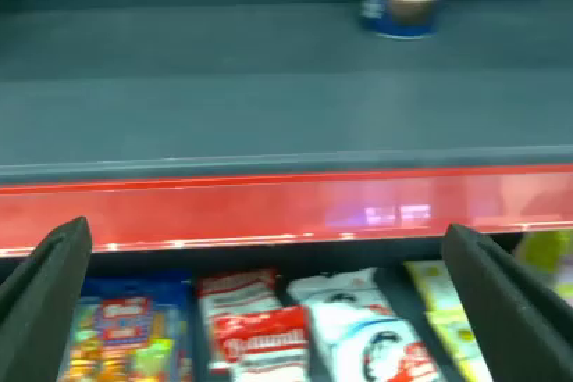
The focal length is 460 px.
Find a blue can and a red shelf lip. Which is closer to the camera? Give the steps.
Blue can: at (398, 18), depth ≈ 34.2 cm
Red shelf lip: at (150, 214), depth ≈ 23.1 cm
Depths: 23.1 < 34.2
Closer: red shelf lip
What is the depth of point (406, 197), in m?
0.236
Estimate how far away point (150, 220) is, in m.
0.232
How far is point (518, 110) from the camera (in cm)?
27.2
